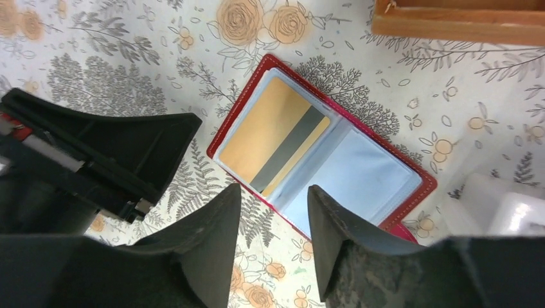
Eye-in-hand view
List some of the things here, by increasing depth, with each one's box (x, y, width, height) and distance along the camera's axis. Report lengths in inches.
white plastic container: [487, 193, 58, 43], 4.7 in
white plastic container: [460, 173, 85, 60], 6.1 in
open red book: [207, 55, 230, 186], 8.5 in

